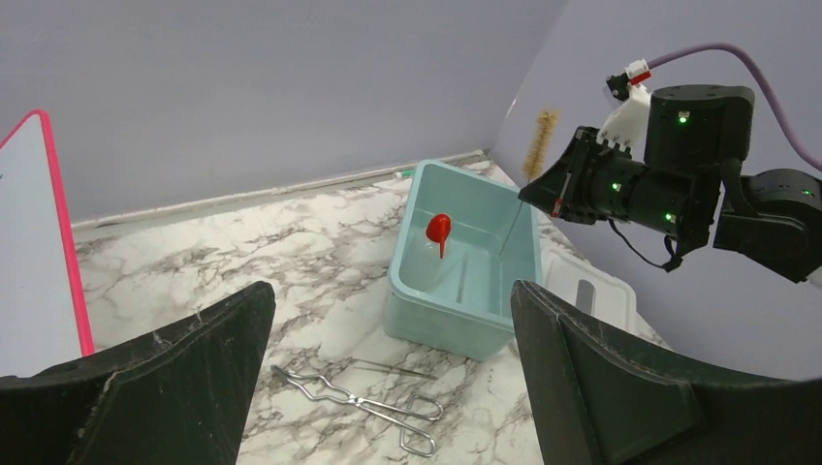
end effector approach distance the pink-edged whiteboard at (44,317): 7.6 cm
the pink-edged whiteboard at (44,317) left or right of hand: Left
